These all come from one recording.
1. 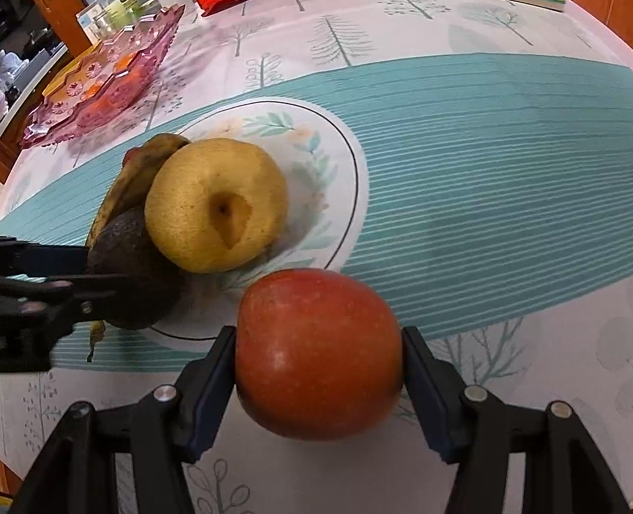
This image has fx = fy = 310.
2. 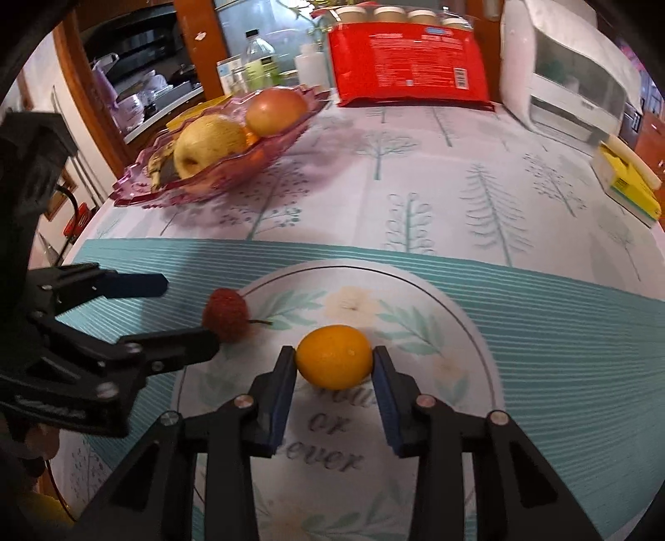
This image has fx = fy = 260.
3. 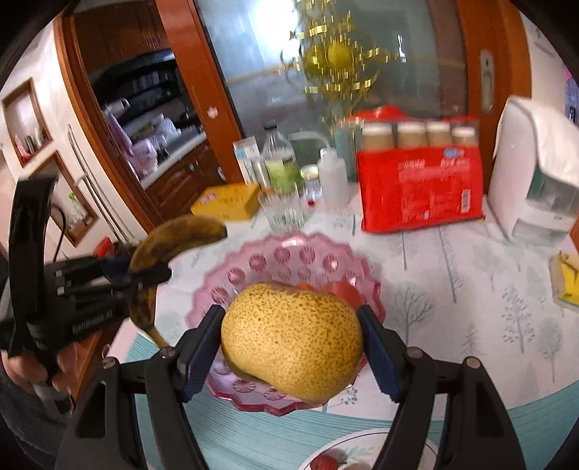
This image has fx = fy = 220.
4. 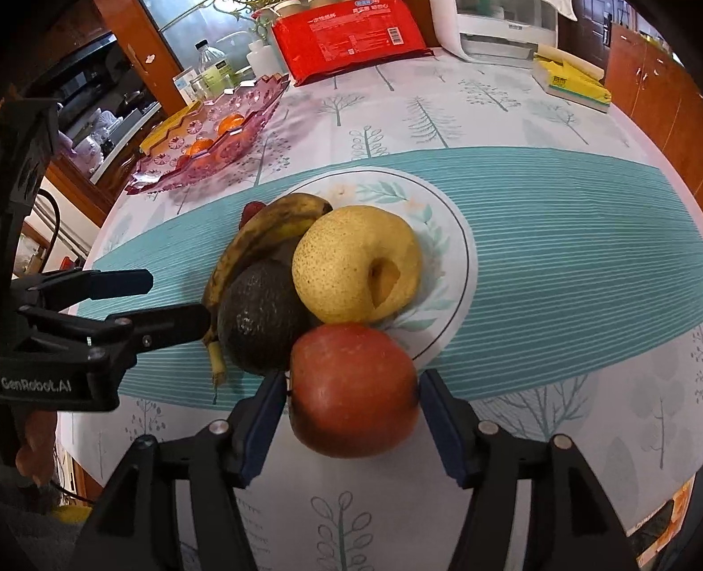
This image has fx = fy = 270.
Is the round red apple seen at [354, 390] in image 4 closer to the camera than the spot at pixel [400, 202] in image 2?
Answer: yes
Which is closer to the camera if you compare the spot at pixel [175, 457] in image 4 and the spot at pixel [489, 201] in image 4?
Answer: the spot at pixel [175, 457] in image 4
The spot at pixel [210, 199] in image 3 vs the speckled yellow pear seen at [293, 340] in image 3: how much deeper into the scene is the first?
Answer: 0.485 meters
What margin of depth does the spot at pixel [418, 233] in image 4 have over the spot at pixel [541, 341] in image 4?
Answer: 0.058 meters
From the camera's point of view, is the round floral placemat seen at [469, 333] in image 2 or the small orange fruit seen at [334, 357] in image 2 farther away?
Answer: the round floral placemat
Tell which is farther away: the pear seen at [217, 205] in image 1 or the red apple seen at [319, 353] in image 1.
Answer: the pear
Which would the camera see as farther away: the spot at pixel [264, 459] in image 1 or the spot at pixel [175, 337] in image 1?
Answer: the spot at pixel [175, 337] in image 1
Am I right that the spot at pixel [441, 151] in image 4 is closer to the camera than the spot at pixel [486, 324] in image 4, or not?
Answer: no
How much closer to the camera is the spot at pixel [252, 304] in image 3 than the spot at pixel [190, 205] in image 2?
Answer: 0.157 meters
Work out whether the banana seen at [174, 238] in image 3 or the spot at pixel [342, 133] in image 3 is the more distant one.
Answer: the spot at pixel [342, 133] in image 3
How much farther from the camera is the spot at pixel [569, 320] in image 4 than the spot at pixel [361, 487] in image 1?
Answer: 0.025 meters
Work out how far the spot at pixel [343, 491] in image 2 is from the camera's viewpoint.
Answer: 0.099 meters
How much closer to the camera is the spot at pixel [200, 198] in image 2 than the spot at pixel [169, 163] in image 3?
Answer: 0.997 meters
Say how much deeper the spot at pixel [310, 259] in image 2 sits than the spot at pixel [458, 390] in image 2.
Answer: 0.063 meters
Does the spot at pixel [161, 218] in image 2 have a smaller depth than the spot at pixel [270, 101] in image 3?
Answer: yes
